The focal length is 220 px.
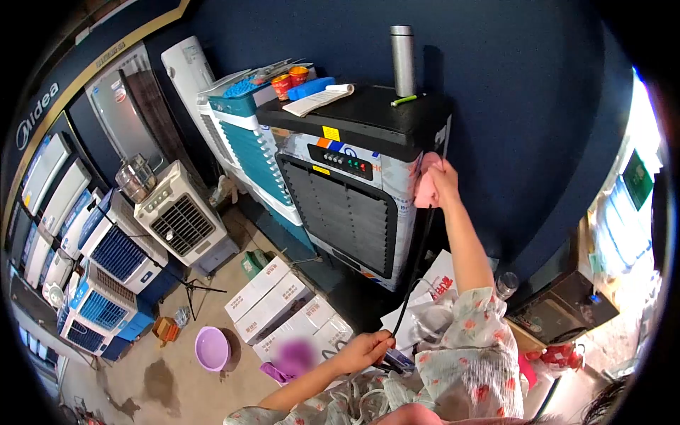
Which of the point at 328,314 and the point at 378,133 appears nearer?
the point at 378,133

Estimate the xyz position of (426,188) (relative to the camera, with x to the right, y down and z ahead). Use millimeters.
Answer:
(211, -79, 479)

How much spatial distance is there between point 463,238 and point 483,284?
0.320 feet

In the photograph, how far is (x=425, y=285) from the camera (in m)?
0.778

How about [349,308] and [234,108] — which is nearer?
[234,108]

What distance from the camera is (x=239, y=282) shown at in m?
1.652

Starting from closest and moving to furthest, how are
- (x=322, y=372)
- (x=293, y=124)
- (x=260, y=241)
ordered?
1. (x=322, y=372)
2. (x=293, y=124)
3. (x=260, y=241)

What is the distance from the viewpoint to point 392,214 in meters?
0.604

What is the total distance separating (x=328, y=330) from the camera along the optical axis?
73.5cm

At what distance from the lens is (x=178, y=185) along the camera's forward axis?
117.4 cm

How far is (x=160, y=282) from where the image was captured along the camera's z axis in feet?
4.882

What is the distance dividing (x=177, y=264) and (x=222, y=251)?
0.647 meters

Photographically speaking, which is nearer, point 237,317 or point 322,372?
point 322,372

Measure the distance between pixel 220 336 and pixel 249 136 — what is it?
53.34 inches

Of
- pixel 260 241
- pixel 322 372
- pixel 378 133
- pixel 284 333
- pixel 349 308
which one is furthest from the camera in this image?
pixel 260 241

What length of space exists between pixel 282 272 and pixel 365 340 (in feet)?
2.124

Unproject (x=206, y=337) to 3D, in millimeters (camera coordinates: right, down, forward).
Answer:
(-1010, 892, 1289)

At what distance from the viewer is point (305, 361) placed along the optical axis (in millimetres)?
668

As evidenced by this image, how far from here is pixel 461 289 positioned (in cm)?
35.1

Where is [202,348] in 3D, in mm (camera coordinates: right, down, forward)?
(-1061, 1003, 1262)

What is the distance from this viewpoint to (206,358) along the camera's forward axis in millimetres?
1212

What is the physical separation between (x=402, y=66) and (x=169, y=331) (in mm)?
2432

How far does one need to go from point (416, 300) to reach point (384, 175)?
498mm
